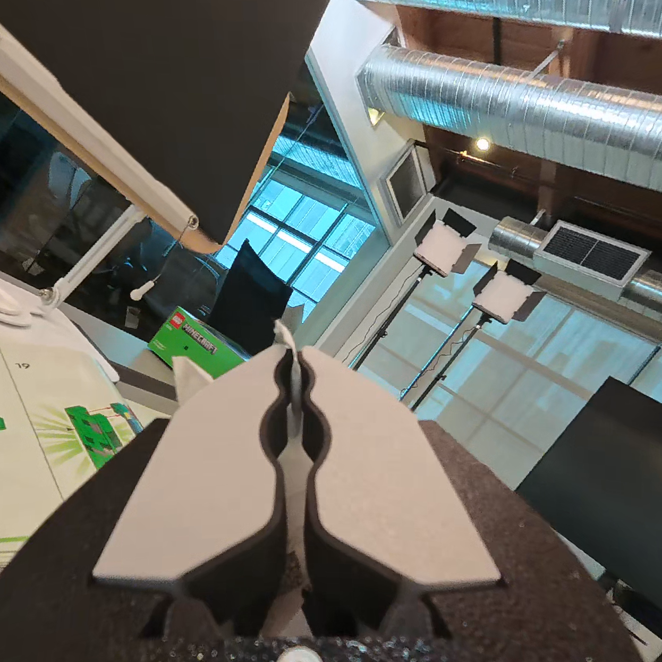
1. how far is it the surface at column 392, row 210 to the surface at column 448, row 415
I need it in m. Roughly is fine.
2.2 m
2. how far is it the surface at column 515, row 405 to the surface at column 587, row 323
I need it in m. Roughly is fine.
1.0 m
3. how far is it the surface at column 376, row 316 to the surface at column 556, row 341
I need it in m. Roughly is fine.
1.8 m
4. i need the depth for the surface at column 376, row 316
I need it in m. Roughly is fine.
5.0 m
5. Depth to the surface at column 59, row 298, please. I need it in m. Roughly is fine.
0.4 m
